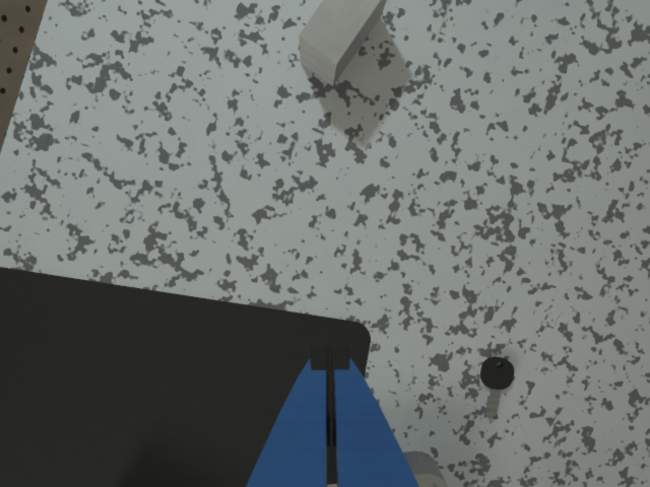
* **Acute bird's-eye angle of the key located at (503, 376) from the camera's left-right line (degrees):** 82
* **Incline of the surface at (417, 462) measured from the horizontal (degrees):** 90
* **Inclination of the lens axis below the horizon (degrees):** 85
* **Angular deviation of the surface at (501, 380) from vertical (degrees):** 90
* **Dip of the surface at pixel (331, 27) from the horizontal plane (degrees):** 0
